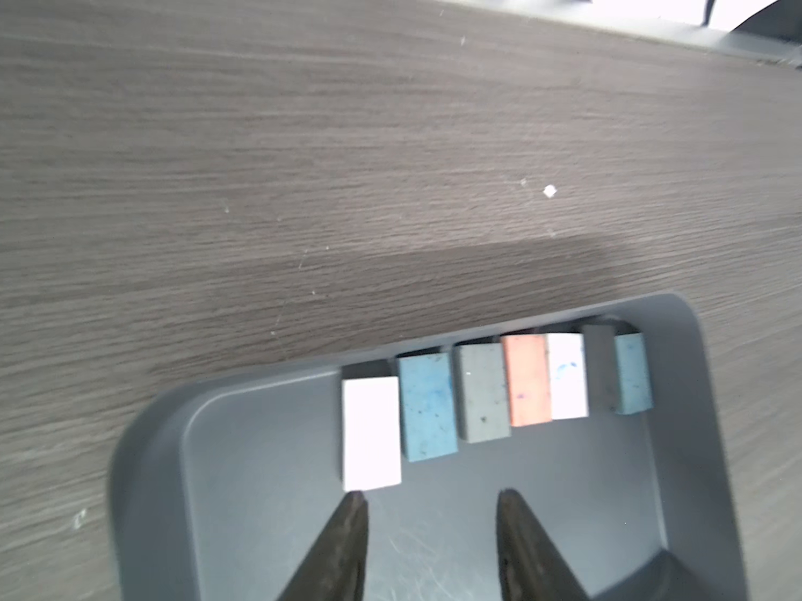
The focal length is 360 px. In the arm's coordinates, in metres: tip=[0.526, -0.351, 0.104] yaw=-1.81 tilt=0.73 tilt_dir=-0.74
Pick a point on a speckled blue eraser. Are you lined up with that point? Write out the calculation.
Speckled blue eraser: at (425, 372)
Going straight down, the gripper lands at: (366, 460)
Gap right in the picture ≈ 0.026 m
Gap up in the picture ≈ 0.035 m
Picture right, in the arm's axes = (cos(yaw), sin(yaw)) = (cos(-1.81), sin(-1.81)) = (-0.237, -0.972)
Picture up, in the arm's axes = (-sin(yaw), cos(yaw)) = (0.972, -0.237)
Move = gap right × picture right + gap up × picture up = 0.026 × (-0.237, -0.972) + 0.035 × (0.972, -0.237) = (0.028, -0.034) m
Target = tip + move = (0.526, -0.351) + (0.028, -0.034) = (0.554, -0.385) m
Distance to move = √(0.028² + (-0.034)²) = 0.044 m
Lined up (within 0.02 m)? 0.044 ≥ 0.02, so no
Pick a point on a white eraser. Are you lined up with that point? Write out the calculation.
White eraser: at (371, 441)
Going straight down, the gripper lands at: (366, 460)
Gap right in the picture ≈ 0.001 m
Gap up in the picture ≈ 0.008 m
Picture right, in the arm's axes = (cos(yaw), sin(yaw)) = (cos(-1.81), sin(-1.81)) = (-0.237, -0.972)
Picture up, in the arm's axes = (-sin(yaw), cos(yaw)) = (0.972, -0.237)
Move = gap right × picture right + gap up × picture up = 0.001 × (-0.237, -0.972) + 0.008 × (0.972, -0.237) = (0.008, -0.003) m
Target = tip + move = (0.526, -0.351) + (0.008, -0.003) = (0.534, -0.354) m
Distance to move = √(0.008² + (-0.003)²) = 0.009 m
Lined up (within 0.02 m)? 0.009 < 0.02, so yes
